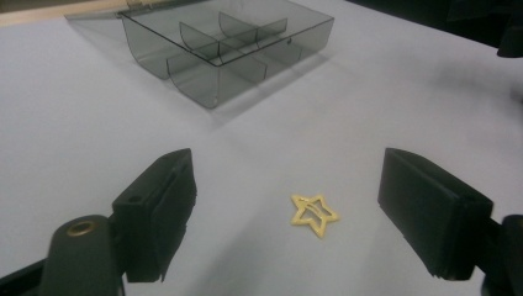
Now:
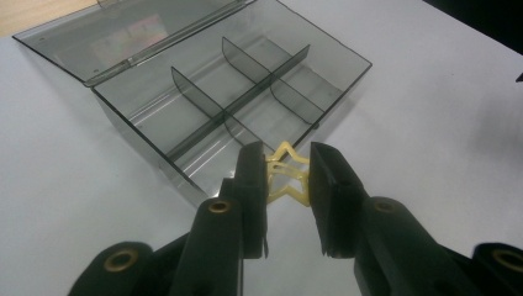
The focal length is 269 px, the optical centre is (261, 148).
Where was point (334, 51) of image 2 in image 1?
[305, 17]
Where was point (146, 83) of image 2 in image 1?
[160, 32]
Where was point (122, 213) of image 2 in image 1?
[136, 102]
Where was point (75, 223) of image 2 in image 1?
[98, 105]
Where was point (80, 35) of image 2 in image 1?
[113, 18]
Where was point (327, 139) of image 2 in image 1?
[304, 75]
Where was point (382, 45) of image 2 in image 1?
[350, 31]
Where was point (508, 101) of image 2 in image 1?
[462, 63]
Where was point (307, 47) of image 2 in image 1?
[285, 20]
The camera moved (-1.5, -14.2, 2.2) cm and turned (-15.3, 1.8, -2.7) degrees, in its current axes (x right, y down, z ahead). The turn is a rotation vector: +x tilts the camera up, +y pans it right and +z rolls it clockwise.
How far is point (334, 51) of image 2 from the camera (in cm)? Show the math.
In image 1: (305, 17)
Lens distortion: small
With the camera's turn undone = (305, 17) rotated by (15.3, -1.8, 2.7) degrees = (313, -84)
Shift in y = -84 - 51 = -135 px
Pixels from centre = -84 - 148 = -232 px
Depth = (focal length × move down - pixels from centre × move ahead) / shift = (269 × (-14.2) - (-232) × 2.2) / (-135) = (-3819.8 - (-510.4)) / (-135) = -3309.4 / (-135) = 24.5 cm
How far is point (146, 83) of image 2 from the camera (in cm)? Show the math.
In image 1: (160, 32)
Lens distortion: small
With the camera's turn undone = (160, 32) rotated by (15.3, -1.8, 2.7) degrees = (140, -76)
Shift in y = -76 - 83 = -159 px
Pixels from centre = -76 - 148 = -224 px
Depth = (focal length × move down - pixels from centre × move ahead) / shift = (269 × (-14.2) - (-224) × 2.2) / (-159) = (-3819.8 - (-492.8)) / (-159) = -3327 / (-159) = 20.9 cm
